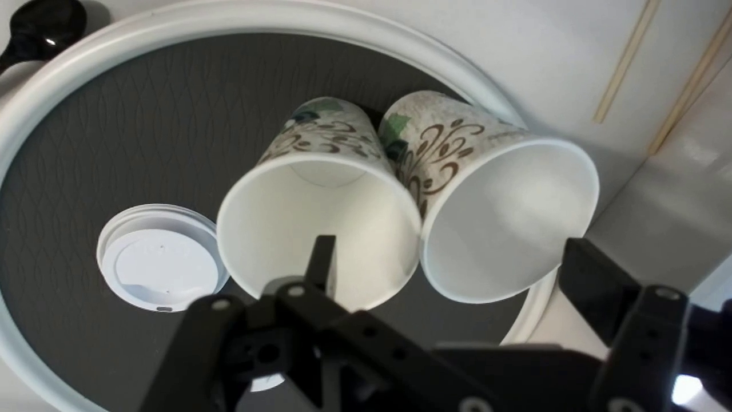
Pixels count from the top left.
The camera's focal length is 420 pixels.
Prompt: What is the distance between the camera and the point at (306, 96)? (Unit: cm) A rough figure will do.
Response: Around 26 cm.

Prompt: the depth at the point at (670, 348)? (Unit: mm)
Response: Around 86 mm.

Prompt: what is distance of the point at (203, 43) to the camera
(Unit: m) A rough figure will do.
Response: Around 0.24 m.

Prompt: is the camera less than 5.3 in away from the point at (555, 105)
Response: Nope.

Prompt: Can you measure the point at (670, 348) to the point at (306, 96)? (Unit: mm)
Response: Around 227 mm.

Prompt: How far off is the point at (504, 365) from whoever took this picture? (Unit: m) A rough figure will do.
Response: Around 0.09 m.

